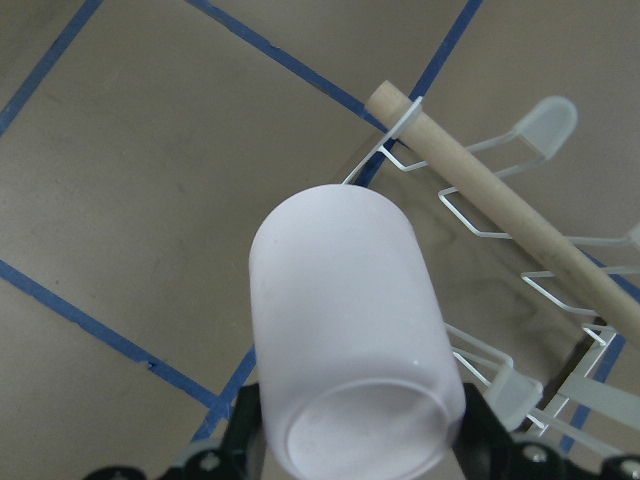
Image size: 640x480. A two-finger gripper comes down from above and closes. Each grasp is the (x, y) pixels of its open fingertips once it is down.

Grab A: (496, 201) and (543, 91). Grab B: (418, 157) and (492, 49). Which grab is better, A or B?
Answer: A

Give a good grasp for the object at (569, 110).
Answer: [[480, 114], [548, 169]]

